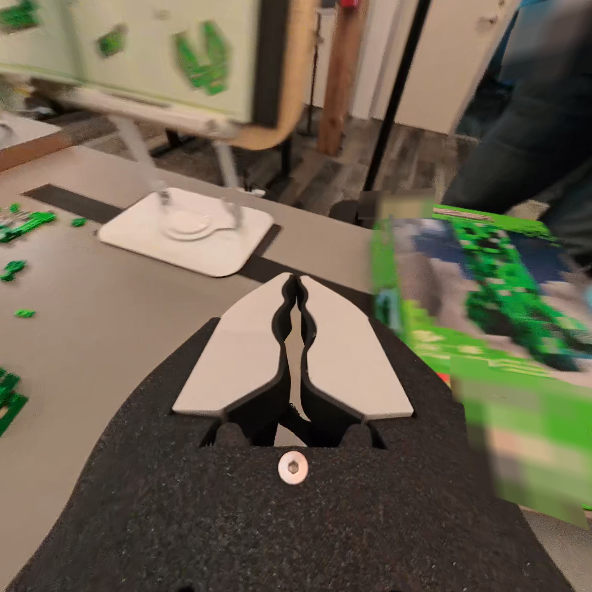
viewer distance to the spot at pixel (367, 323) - 0.093 m
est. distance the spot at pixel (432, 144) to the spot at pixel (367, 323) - 3.376 m
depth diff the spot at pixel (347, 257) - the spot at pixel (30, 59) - 0.166 m
